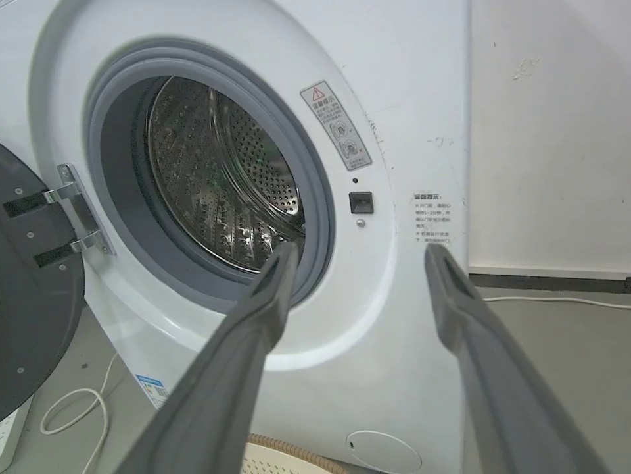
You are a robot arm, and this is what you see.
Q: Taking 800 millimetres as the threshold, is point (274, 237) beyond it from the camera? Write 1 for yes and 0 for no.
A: 0
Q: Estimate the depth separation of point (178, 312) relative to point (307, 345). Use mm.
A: About 96 millimetres.
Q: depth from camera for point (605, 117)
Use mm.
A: About 576 millimetres.
